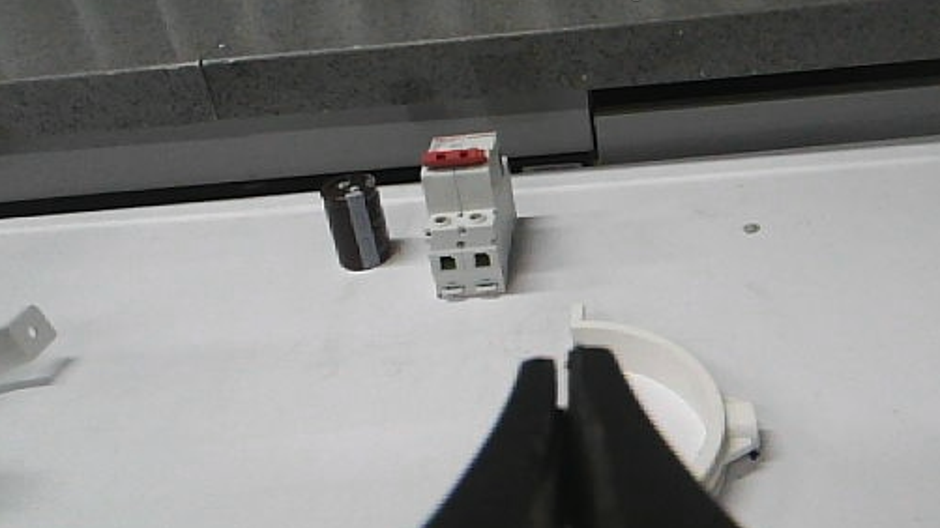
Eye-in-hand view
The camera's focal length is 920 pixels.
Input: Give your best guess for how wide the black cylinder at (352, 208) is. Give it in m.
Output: ~0.029m
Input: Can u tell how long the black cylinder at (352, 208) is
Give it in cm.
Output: ~5.2cm
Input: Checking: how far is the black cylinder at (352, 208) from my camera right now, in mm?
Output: ~494mm
